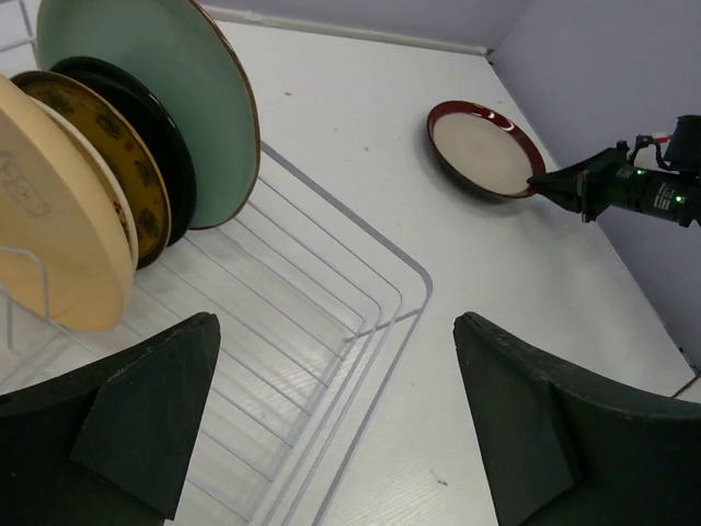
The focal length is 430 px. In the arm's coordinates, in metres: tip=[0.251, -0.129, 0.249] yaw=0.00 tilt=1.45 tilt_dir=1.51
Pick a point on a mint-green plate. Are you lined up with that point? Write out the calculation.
Mint-green plate: pixel (167, 43)
Spot straight below the gripper: (219, 435)
Offset right in the image ≈ -0.095 m
Offset up in the image ≈ 0.210 m
Image right, in the arm's axes = (cos(yaw), sin(yaw)) = (cos(0.00), sin(0.00)) = (1.000, 0.000)
Image up, in the arm's axes = (-sin(yaw), cos(yaw)) = (0.000, 1.000)
Move = offset right · image right + offset up · image up = -0.095 · (1.000, 0.000) + 0.210 · (0.000, 1.000) = (-0.095, 0.210) m
New position = tip + move = (0.251, -0.129) + (-0.095, 0.210) = (0.156, 0.081) m
Distance to move = √((-0.095)² + 0.210²) = 0.230 m
Lined up (within 0.02 m)? 0.230 ≥ 0.02, so no
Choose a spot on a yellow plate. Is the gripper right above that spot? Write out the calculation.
Yellow plate: pixel (83, 109)
Spot straight below the gripper: (219, 435)
Offset right in the image ≈ -0.134 m
Offset up in the image ≈ 0.167 m
Image right, in the arm's axes = (cos(yaw), sin(yaw)) = (cos(0.00), sin(0.00)) = (1.000, 0.000)
Image up, in the arm's axes = (-sin(yaw), cos(yaw)) = (0.000, 1.000)
Move = offset right · image right + offset up · image up = -0.134 · (1.000, 0.000) + 0.167 · (0.000, 1.000) = (-0.134, 0.167) m
New position = tip + move = (0.251, -0.129) + (-0.134, 0.167) = (0.117, 0.038) m
Distance to move = √((-0.134)² + 0.167²) = 0.214 m
Lined up (within 0.02 m)? 0.214 ≥ 0.02, so no
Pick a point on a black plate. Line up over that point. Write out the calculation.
Black plate: pixel (133, 99)
Spot straight below the gripper: (219, 435)
Offset right in the image ≈ -0.109 m
Offset up in the image ≈ 0.183 m
Image right, in the arm's axes = (cos(yaw), sin(yaw)) = (cos(0.00), sin(0.00)) = (1.000, 0.000)
Image up, in the arm's axes = (-sin(yaw), cos(yaw)) = (0.000, 1.000)
Move = offset right · image right + offset up · image up = -0.109 · (1.000, 0.000) + 0.183 · (0.000, 1.000) = (-0.109, 0.183) m
New position = tip + move = (0.251, -0.129) + (-0.109, 0.183) = (0.142, 0.054) m
Distance to move = √((-0.109)² + 0.183²) = 0.213 m
Lined up before moving (within 0.02 m)? 0.213 ≥ 0.02, so no
